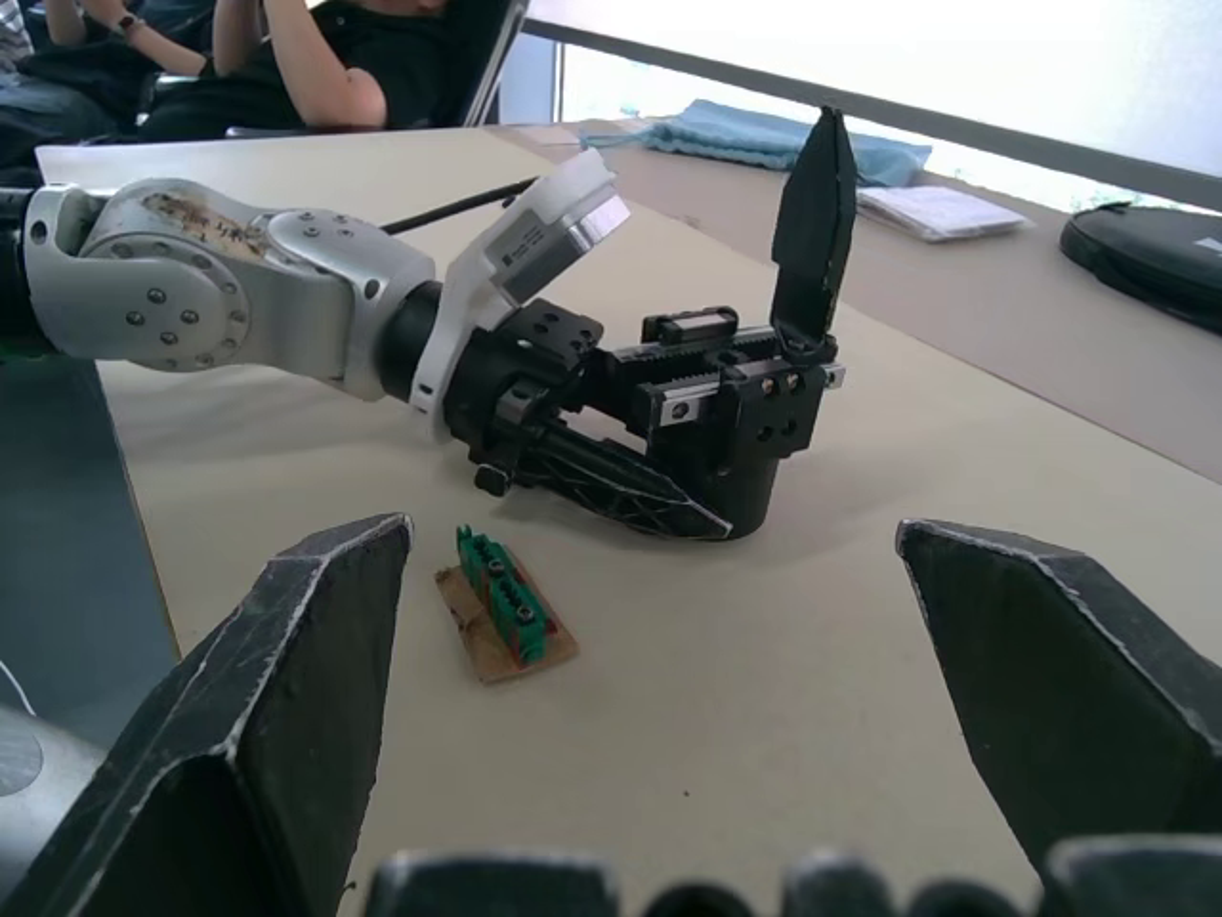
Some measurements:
Q1. I'm wondering whether the small green ribbed block @ (x=510, y=602) is less wide than 3 centimeters.
A1. yes

Q2. Give me the range from the camera to the small green ribbed block @ (x=510, y=602). I need it in centimetres. Reply in plain English.
A2. 22 centimeters, roughly.

